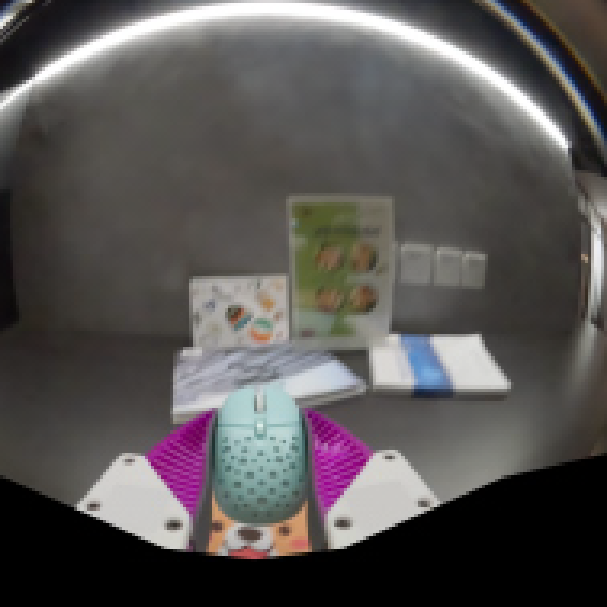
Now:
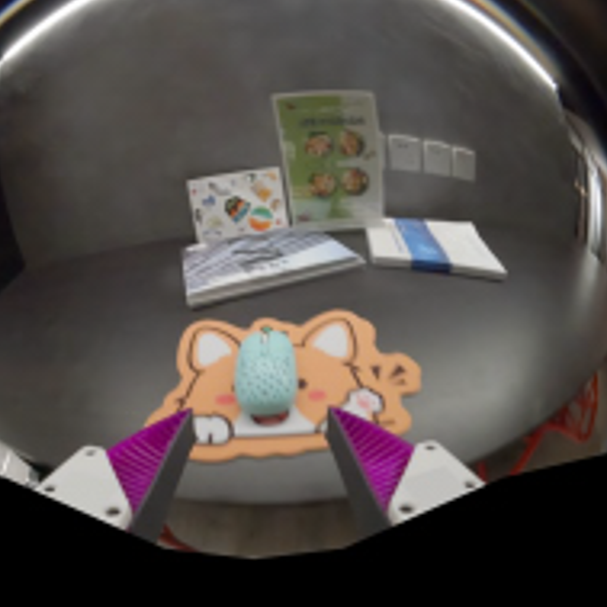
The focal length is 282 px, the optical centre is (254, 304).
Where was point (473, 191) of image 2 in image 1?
[481, 298]
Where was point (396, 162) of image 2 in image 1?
[407, 274]
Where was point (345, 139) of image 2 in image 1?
[357, 253]
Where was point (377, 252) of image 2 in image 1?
[379, 378]
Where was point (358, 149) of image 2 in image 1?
[369, 263]
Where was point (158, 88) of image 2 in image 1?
[174, 170]
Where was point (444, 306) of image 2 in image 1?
[444, 438]
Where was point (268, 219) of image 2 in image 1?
[269, 331]
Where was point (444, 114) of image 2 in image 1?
[460, 217]
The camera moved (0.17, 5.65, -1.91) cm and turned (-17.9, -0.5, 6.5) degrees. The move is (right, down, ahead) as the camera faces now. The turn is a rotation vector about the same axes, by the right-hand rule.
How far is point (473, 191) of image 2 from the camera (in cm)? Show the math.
In image 1: (481, 298)
Lens distortion: too large to triangulate
Depth ≈ 55.6 cm
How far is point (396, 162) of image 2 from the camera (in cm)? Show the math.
In image 1: (407, 274)
Lens distortion: too large to triangulate
Depth ≈ 55.0 cm
